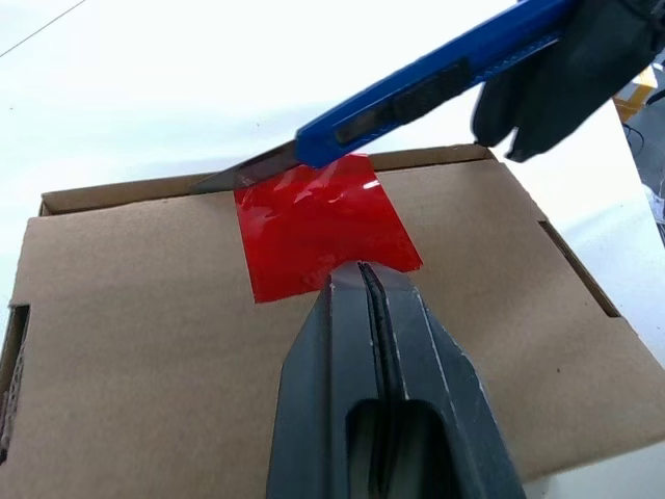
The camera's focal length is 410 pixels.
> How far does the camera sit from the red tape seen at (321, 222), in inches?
4.5
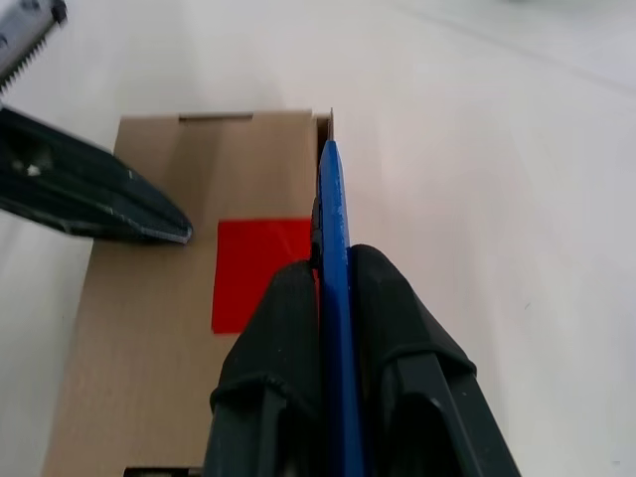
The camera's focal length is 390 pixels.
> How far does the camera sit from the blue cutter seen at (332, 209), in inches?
3.7
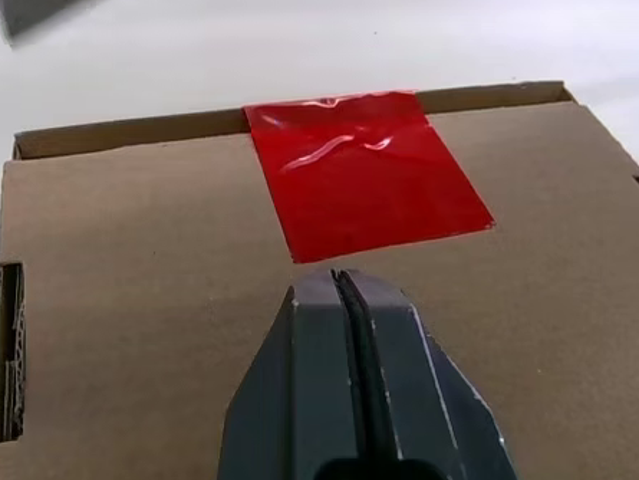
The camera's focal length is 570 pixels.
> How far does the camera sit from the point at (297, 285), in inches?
3.6
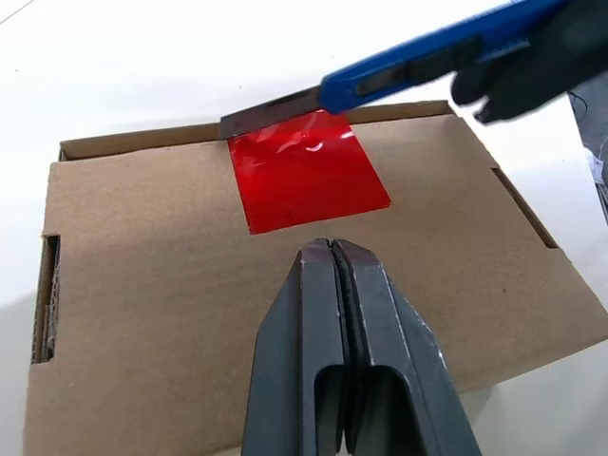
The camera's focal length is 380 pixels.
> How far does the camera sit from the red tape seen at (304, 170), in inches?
5.7
